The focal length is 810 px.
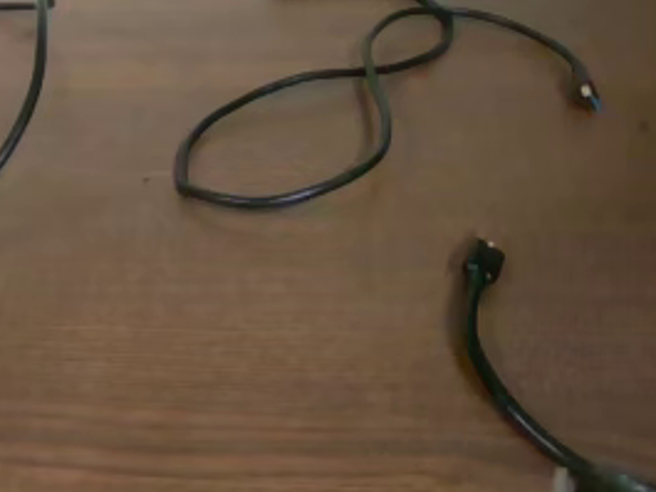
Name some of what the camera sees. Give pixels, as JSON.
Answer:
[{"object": "figure-eight cable", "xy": [263, 196]}]

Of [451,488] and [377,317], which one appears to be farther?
[377,317]

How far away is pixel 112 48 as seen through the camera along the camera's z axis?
19.93 inches

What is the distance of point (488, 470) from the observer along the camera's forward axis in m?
0.291

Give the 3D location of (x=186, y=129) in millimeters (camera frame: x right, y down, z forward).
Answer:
(-79, -65, 439)

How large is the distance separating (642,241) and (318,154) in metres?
0.157

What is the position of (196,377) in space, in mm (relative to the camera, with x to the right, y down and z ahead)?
(-51, 50, 307)

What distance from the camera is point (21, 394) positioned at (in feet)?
0.953

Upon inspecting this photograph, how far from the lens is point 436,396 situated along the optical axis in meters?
0.314

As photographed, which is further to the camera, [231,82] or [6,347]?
[231,82]

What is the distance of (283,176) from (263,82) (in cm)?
9.8

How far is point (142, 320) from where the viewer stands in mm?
326

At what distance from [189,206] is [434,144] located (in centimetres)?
14.2

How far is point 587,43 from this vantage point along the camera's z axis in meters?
0.556

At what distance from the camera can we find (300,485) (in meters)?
0.277

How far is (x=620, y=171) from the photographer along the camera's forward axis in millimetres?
441

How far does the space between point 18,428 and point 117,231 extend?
0.380 ft

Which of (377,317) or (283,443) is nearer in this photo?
(283,443)
